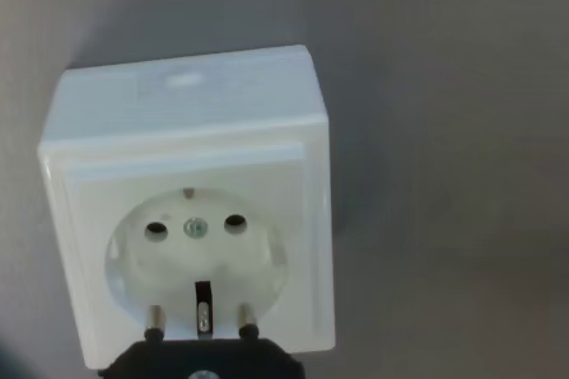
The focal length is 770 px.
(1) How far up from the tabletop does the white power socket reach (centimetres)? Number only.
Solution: 5.2
